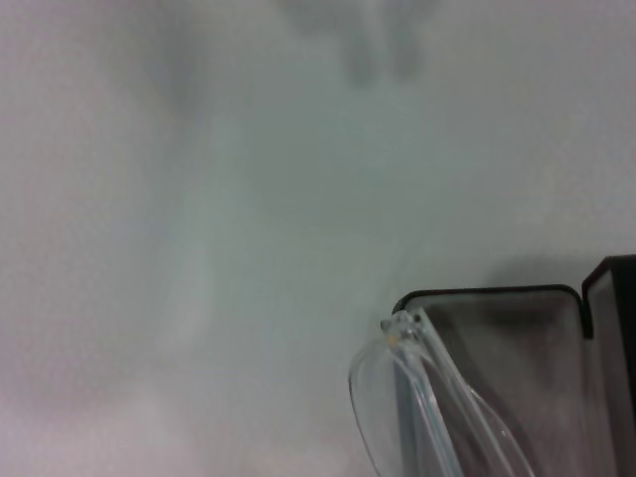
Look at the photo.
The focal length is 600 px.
Q: What's the range from the camera to point x=325, y=154?
1) 7.0 cm
2) 13.3 cm
3) 3.6 cm
4) 25.4 cm
A: 4) 25.4 cm
Q: Checking: how far is point x=604, y=153 from my camera right now?
1) 125.1 cm
2) 26.0 cm
3) 57.0 cm
4) 11.9 cm
A: 2) 26.0 cm
Q: depth of point x=341, y=447
1) 23.1 cm
2) 5.3 cm
3) 11.0 cm
A: 1) 23.1 cm
Q: distance camera point x=22, y=152
1) 34.8 cm
2) 24.7 cm
A: 2) 24.7 cm
